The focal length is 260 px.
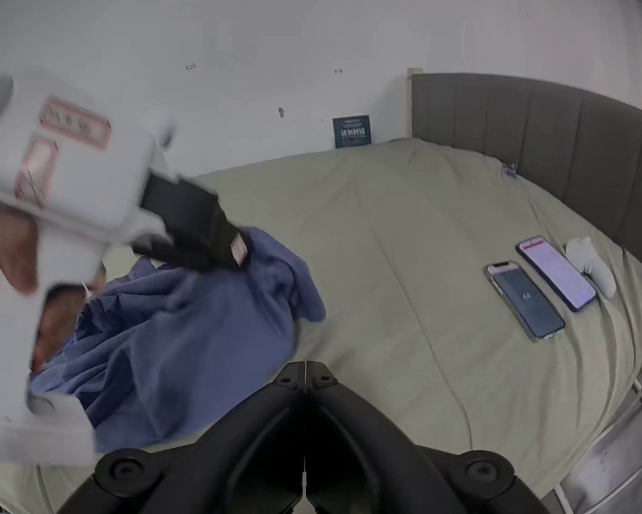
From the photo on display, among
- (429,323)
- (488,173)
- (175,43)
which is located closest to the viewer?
(429,323)

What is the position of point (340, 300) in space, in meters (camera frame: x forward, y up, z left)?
(0.330, -0.056, -0.025)

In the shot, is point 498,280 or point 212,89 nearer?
point 498,280

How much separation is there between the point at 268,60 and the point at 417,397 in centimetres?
119.2

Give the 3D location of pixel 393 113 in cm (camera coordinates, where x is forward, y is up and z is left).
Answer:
(110.9, 69.1, -36.1)

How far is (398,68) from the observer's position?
0.984 metres

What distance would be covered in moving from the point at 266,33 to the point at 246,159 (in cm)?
57.6

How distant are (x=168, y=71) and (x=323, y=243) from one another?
3.403 feet

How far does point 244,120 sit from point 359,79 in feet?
1.791

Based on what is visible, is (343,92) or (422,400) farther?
(343,92)

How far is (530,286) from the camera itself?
0.980 ft

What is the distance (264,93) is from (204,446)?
1.175m

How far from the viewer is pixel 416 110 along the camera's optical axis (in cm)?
98.3

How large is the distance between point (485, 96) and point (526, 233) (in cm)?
49.9

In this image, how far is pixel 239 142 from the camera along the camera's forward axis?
3.382 ft

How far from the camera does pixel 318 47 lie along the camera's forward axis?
874mm

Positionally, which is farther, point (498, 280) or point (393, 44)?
point (393, 44)

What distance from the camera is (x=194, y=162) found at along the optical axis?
102.3 centimetres

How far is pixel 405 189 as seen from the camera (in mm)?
581

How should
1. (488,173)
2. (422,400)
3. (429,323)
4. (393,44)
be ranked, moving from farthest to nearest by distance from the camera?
(393,44)
(488,173)
(429,323)
(422,400)

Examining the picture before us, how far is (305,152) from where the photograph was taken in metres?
1.128

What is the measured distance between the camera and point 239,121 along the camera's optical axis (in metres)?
0.982

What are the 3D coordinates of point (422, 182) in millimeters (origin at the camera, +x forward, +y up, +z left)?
(602, 184, -254)
